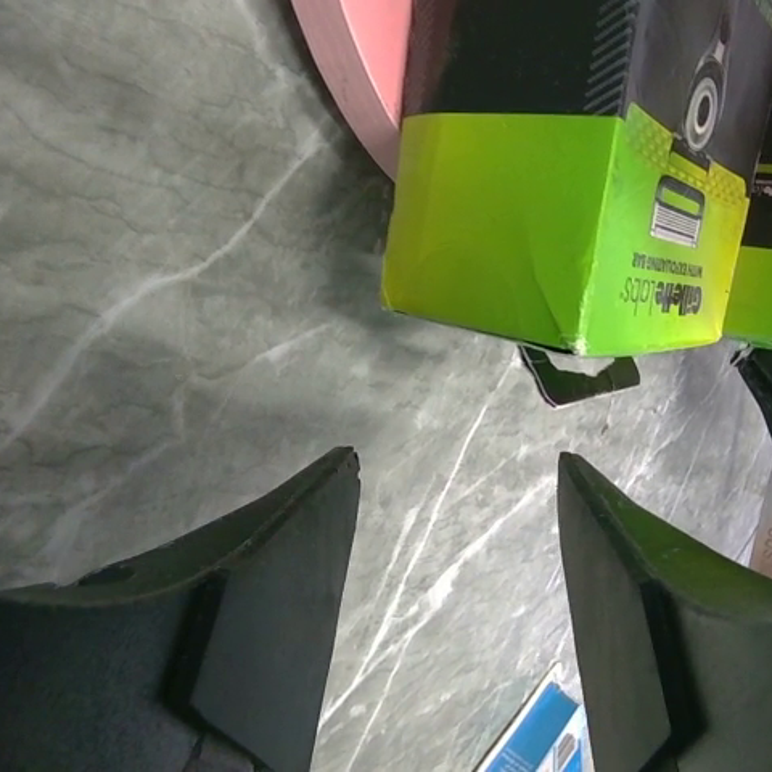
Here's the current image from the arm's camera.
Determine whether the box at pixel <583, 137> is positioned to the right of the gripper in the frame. Yes
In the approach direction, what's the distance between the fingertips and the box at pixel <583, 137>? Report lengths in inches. 1.1in
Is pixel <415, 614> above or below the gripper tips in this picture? Below
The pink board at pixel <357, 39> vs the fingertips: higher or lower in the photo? Higher
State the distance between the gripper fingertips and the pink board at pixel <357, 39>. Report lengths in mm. 95mm
